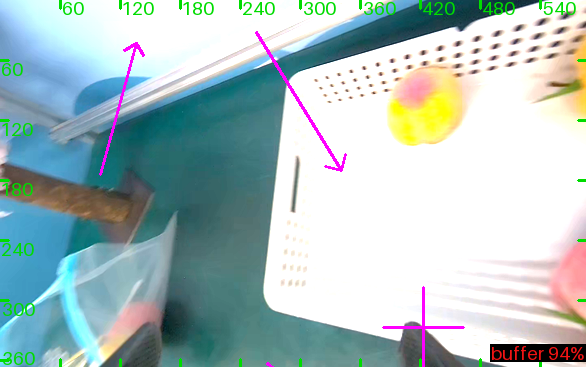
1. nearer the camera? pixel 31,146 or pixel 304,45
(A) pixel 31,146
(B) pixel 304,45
(B) pixel 304,45
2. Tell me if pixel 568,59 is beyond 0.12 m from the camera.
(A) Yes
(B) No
(A) Yes
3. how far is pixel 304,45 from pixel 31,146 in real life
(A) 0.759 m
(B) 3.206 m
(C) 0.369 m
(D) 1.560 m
(A) 0.759 m
